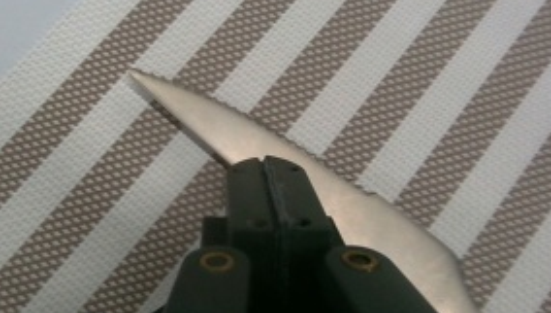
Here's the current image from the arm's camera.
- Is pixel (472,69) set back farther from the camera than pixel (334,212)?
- Yes.
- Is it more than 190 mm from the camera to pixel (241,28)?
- No.
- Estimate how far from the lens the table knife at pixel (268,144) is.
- 113 mm.
